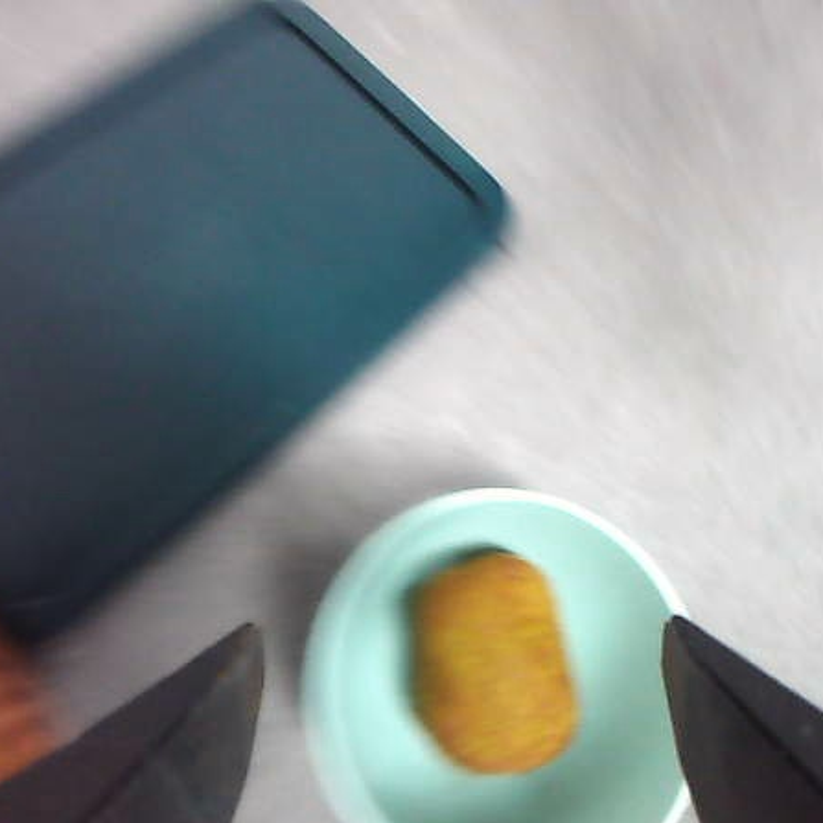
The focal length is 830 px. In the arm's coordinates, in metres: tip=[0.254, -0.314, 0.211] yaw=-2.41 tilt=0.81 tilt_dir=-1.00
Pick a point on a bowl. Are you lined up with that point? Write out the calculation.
Bowl: at (602, 812)
Going straight down, the gripper lands at: (387, 752)
Gap right in the image ~ 0.068 m
Gap up in the image ~ -0.020 m
Image right, in the arm's axes = (cos(yaw), sin(yaw)) = (cos(-2.41), sin(-2.41)) = (-0.744, -0.668)
Image up, in the arm's axes = (-sin(yaw), cos(yaw)) = (0.668, -0.744)
Move = gap right * image right + gap up * image up = 0.068 * (-0.744, -0.668) + (-0.020) * (0.668, -0.744) = (-0.064, -0.031) m
Target = tip + move = (0.254, -0.314) + (-0.064, -0.031) = (0.190, -0.345) m
Length of the move = sqrt((-0.064)**2 + (-0.031)**2) = 0.071 m
Lined up (within 0.02 m)? 0.071 >= 0.02, so no
